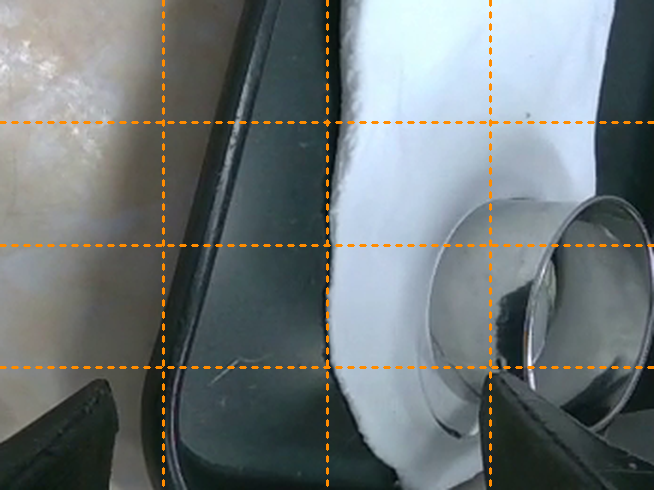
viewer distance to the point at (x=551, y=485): 0.108 m
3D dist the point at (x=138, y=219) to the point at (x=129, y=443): 0.051 m
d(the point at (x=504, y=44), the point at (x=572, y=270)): 0.077 m
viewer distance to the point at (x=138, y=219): 0.181 m
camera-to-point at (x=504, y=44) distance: 0.249 m
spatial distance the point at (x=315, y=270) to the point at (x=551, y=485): 0.116 m
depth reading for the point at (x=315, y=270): 0.216 m
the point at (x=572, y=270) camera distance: 0.270 m
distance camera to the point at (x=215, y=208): 0.166 m
